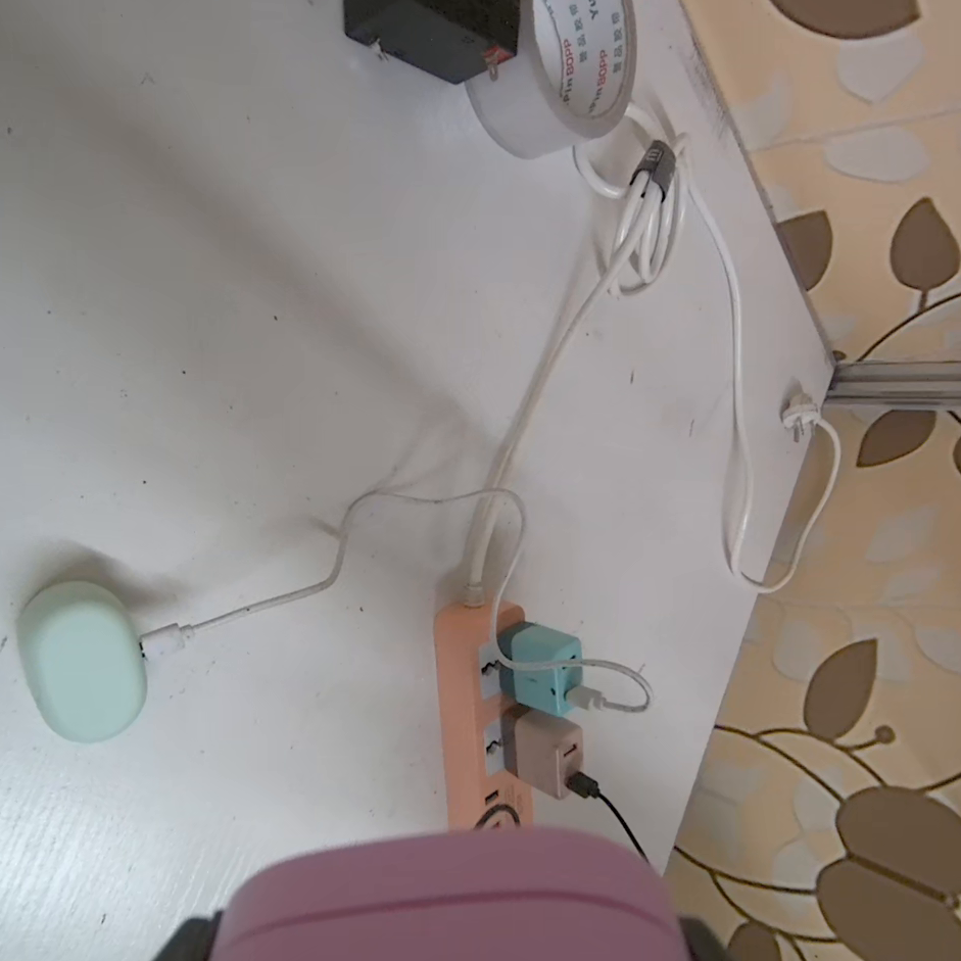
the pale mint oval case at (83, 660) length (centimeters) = 6
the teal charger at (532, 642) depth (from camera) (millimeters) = 389
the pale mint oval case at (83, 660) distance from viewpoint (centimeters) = 26
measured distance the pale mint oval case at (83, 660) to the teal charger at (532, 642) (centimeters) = 23
